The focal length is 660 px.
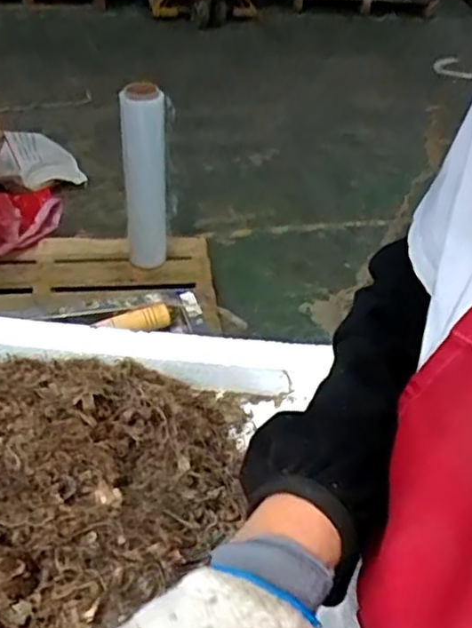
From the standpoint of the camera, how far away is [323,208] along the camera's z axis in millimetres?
2206

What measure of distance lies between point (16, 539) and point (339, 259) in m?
1.744

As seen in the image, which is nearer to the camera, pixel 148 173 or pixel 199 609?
pixel 199 609

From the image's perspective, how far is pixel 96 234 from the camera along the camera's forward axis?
1852 mm

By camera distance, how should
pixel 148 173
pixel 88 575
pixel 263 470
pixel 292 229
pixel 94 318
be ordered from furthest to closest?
1. pixel 292 229
2. pixel 148 173
3. pixel 94 318
4. pixel 88 575
5. pixel 263 470

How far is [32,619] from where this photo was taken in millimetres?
379

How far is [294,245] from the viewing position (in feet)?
6.733

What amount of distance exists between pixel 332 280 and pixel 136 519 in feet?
5.342

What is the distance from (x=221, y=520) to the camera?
1.521ft

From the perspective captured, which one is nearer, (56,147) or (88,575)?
(88,575)

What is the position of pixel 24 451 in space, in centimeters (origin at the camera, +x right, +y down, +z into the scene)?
(-15.2, 9.9, 46.5)

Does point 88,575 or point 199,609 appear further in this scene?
point 88,575

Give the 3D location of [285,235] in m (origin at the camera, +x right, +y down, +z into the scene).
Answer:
(0.156, -0.245, 2.073)

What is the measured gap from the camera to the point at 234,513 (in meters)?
0.468

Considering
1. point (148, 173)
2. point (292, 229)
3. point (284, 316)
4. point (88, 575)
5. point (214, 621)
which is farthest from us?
point (292, 229)

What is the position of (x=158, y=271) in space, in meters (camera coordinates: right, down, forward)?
(-0.208, -0.114, 1.766)

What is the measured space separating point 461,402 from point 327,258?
1834 millimetres

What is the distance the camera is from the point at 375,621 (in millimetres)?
261

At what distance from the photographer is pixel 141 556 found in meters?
0.410

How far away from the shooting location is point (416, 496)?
0.254 meters

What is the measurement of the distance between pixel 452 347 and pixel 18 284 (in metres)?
1.551

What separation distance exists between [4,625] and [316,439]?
0.715ft

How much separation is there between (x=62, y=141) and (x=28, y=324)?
162.0 cm
